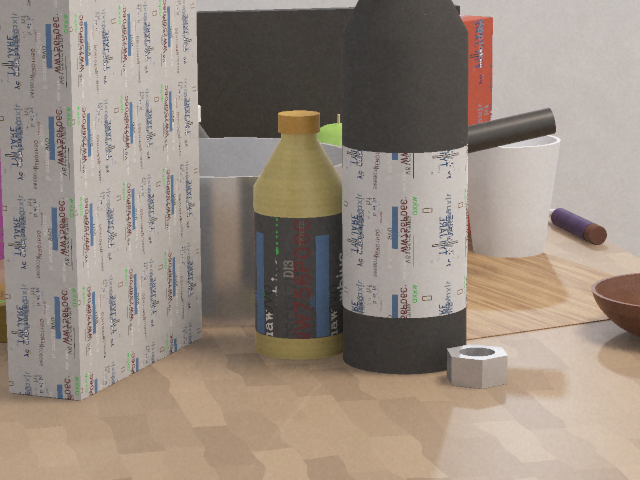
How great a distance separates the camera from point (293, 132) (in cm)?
148.6

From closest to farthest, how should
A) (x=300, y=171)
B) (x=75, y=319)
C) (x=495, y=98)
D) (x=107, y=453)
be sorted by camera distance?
1. (x=107, y=453)
2. (x=75, y=319)
3. (x=300, y=171)
4. (x=495, y=98)

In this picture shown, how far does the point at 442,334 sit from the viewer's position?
4.791 ft

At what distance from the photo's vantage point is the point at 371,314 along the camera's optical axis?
1.46 m

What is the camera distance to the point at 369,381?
1.44m

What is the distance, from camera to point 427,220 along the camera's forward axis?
143.9 cm

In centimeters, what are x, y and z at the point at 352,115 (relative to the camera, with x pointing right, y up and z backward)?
(2.2, 8.5, -144.2)

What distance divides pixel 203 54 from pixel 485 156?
0.60 m

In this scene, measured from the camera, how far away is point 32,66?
1.37m

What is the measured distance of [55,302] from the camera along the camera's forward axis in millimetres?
1392

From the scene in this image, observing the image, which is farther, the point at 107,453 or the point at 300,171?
the point at 300,171

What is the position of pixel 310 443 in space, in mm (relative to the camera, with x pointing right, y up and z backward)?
(-6, -126, -1302)

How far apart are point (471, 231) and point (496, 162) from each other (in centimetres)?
7.9

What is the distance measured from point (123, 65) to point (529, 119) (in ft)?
1.36

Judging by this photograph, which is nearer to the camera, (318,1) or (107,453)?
(107,453)

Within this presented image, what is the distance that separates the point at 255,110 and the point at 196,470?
1143mm

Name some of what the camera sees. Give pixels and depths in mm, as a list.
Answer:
- cup [511, 197]: 1822 mm
- marker [578, 226]: 1916 mm

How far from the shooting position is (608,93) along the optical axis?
4.68 meters
